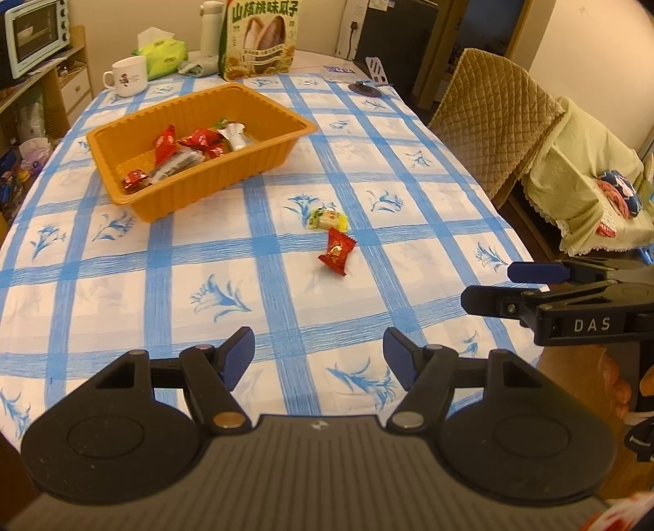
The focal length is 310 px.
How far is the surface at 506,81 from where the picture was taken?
709 millimeters
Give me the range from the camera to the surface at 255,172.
391 millimeters
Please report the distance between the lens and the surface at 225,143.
427 millimeters
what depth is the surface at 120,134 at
352 millimeters
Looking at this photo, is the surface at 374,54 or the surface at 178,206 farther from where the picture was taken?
the surface at 374,54
